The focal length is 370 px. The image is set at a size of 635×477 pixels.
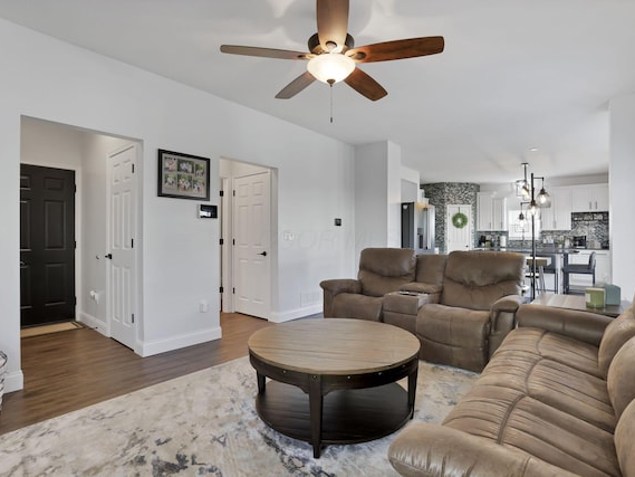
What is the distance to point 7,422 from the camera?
2249 mm

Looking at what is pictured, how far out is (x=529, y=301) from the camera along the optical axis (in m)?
3.41

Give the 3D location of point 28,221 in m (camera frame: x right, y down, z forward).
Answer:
(-3.44, -0.20, 4.50)

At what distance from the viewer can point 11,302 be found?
2.68 metres

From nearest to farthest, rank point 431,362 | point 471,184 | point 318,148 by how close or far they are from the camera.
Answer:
point 431,362
point 318,148
point 471,184

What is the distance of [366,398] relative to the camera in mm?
2281

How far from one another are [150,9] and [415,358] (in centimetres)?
277

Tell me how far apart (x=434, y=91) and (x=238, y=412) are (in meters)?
3.38

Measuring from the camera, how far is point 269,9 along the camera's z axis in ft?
7.99

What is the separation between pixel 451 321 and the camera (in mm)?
3062

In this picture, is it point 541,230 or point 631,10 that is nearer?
point 631,10

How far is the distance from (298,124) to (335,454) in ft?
13.3

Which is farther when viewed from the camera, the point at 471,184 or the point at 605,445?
the point at 471,184

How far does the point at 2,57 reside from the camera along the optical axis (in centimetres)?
266

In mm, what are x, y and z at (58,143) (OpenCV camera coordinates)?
(-3193, -1171, 4659)

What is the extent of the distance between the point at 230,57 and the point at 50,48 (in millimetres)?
1328

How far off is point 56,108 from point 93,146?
1835 millimetres

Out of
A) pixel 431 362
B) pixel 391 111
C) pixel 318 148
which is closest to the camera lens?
pixel 431 362

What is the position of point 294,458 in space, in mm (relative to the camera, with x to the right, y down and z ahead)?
(-114, 1087, 1830)

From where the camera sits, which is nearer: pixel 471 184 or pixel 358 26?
pixel 358 26

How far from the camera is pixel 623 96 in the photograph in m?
3.73

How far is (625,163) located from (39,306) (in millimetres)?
6773

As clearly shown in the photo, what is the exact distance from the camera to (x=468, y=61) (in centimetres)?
308
